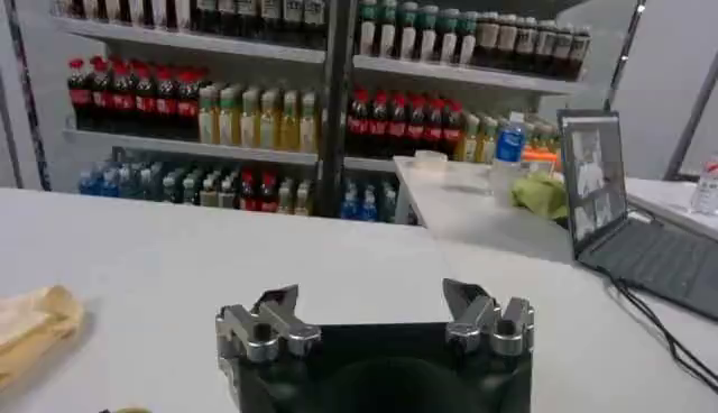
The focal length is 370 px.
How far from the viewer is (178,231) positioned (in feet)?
1.831

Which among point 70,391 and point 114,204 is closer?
point 70,391

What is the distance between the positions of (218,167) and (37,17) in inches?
28.40

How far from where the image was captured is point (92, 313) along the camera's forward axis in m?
0.370

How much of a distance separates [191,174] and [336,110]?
2.238 ft

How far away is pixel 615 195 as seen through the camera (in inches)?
30.58

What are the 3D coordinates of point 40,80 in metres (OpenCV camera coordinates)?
(-1.389, -0.573, 1.583)

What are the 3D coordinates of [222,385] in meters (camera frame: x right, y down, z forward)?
(-0.119, 0.144, 0.311)

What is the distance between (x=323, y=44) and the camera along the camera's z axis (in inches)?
51.53

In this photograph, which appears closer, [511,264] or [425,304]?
[425,304]

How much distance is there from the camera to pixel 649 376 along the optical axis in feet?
1.255

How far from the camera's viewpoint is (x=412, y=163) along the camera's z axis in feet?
3.866

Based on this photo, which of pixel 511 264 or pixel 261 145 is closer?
pixel 511 264

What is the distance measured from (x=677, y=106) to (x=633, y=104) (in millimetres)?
262

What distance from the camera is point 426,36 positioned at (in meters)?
1.317

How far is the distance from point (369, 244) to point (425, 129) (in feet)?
2.993

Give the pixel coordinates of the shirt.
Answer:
(34, 324)

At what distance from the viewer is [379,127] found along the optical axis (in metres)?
1.389
